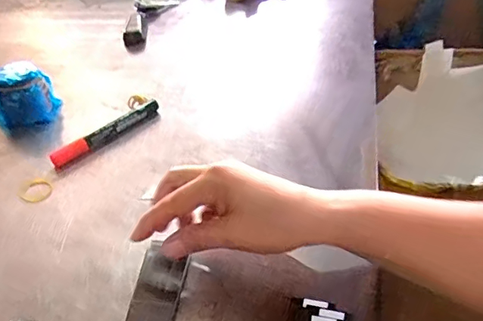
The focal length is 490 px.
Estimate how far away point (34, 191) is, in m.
0.469
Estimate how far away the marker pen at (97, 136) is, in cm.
52.7
